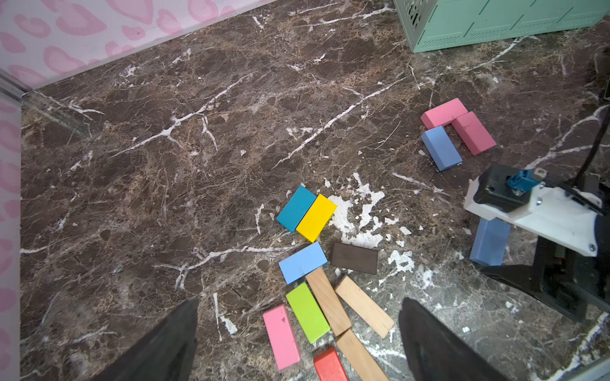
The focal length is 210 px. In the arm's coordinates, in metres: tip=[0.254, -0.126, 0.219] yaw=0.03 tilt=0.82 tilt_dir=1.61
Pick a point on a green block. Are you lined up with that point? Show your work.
Green block: pixel (303, 304)
Going straight down, the gripper lands at: (301, 285)
Offset right in the image: about 0.003 m
Offset up in the image: about -0.022 m
Image right, in the arm's axes = (cos(yaw), sin(yaw)) = (cos(0.03), sin(0.03)) = (1.000, 0.030)
Image up, in the arm's axes = (-sin(yaw), cos(yaw)) = (-0.030, 1.000)
Move = offset right * image right + offset up * image up = 0.003 * (1.000, 0.030) + (-0.022) * (-0.030, 1.000) = (0.004, -0.022) m
Target = tip + move = (0.254, -0.126) + (0.004, -0.022) = (0.258, -0.148) m
Distance to move = sqrt(0.004^2 + (-0.022)^2) = 0.022 m
Lined up (within 0.02 m)? 0.022 >= 0.02, so no
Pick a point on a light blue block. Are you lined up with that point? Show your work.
Light blue block: pixel (308, 258)
Going straight down, the gripper lands at: (301, 285)
Offset right in the image: about 0.010 m
Offset up in the image: about 0.031 m
Image right, in the arm's axes = (cos(yaw), sin(yaw)) = (cos(0.03), sin(0.03)) = (1.000, 0.030)
Image up, in the arm's axes = (-sin(yaw), cos(yaw)) = (-0.030, 1.000)
Move = offset right * image right + offset up * image up = 0.010 * (1.000, 0.030) + 0.031 * (-0.030, 1.000) = (0.009, 0.031) m
Target = tip + move = (0.254, -0.126) + (0.009, 0.031) = (0.263, -0.095) m
Distance to move = sqrt(0.009^2 + 0.031^2) = 0.032 m
Lined up (within 0.02 m)? 0.032 >= 0.02, so no
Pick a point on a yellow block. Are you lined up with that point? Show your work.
Yellow block: pixel (322, 208)
Going straight down, the gripper lands at: (301, 285)
Offset right in the image: about 0.032 m
Offset up in the image: about 0.094 m
Image right, in the arm's axes = (cos(yaw), sin(yaw)) = (cos(0.03), sin(0.03)) = (1.000, 0.030)
Image up, in the arm's axes = (-sin(yaw), cos(yaw)) = (-0.030, 1.000)
Move = offset right * image right + offset up * image up = 0.032 * (1.000, 0.030) + 0.094 * (-0.030, 1.000) = (0.029, 0.095) m
Target = tip + move = (0.254, -0.126) + (0.029, 0.095) = (0.283, -0.031) m
Distance to move = sqrt(0.029^2 + 0.095^2) = 0.099 m
Lined up (within 0.02 m)? 0.099 >= 0.02, so no
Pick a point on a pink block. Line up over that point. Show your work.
Pink block: pixel (284, 347)
Going straight down, the gripper lands at: (301, 285)
Offset right in the image: about -0.020 m
Offset up in the image: about -0.065 m
Image right, in the arm's axes = (cos(yaw), sin(yaw)) = (cos(0.03), sin(0.03)) = (1.000, 0.030)
Image up, in the arm's axes = (-sin(yaw), cos(yaw)) = (-0.030, 1.000)
Move = offset right * image right + offset up * image up = -0.020 * (1.000, 0.030) + (-0.065) * (-0.030, 1.000) = (-0.018, -0.066) m
Target = tip + move = (0.254, -0.126) + (-0.018, -0.066) = (0.236, -0.192) m
Distance to move = sqrt((-0.018)^2 + (-0.066)^2) = 0.068 m
Lined up before the move (within 0.02 m)? 0.068 >= 0.02, so no
